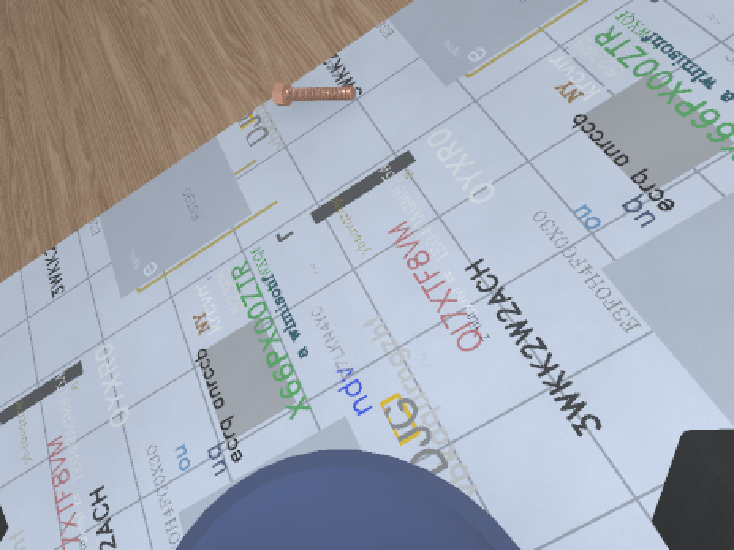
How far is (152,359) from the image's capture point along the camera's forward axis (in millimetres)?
241

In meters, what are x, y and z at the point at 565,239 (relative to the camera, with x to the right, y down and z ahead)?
(0.067, -0.012, 0.205)

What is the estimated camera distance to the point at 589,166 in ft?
0.70

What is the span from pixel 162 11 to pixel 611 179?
212.9cm

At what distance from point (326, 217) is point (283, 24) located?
1.68m

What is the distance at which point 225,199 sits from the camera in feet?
0.87

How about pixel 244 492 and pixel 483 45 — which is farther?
pixel 483 45

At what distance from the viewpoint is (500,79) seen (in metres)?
0.24

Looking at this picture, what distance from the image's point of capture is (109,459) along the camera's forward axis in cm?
22.6

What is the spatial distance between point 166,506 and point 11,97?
7.781ft

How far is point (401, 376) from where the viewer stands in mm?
203

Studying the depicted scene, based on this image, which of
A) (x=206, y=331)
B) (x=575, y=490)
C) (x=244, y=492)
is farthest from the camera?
(x=206, y=331)

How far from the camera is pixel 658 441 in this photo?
0.559ft

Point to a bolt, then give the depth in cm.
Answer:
(310, 94), 26.6 cm

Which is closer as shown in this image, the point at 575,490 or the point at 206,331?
the point at 575,490

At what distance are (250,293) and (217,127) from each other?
1528mm

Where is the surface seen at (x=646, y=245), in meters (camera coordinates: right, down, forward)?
(0.089, -0.009, 0.196)

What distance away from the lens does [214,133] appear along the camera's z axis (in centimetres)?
165.1
